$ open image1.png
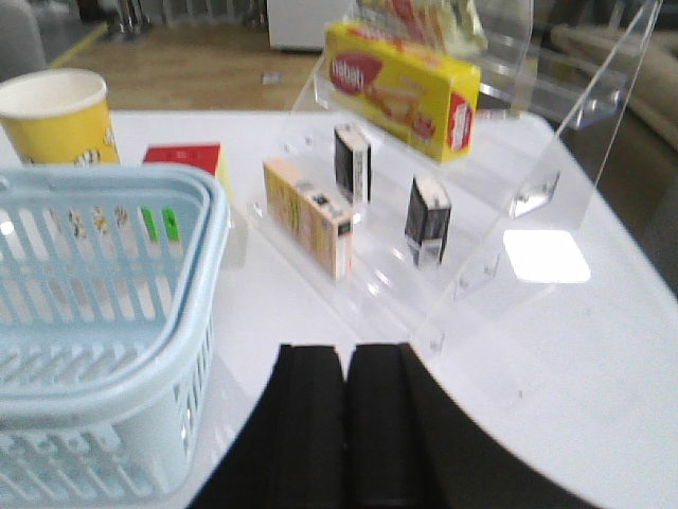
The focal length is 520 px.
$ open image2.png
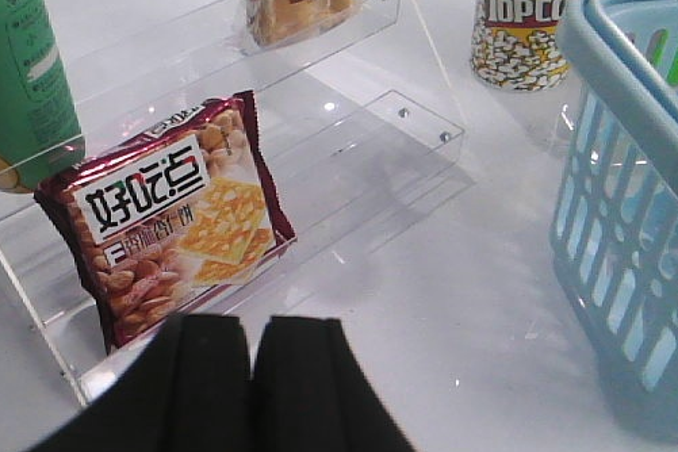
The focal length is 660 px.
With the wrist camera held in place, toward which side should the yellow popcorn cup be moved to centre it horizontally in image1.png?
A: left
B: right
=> B
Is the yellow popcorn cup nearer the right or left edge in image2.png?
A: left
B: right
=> B
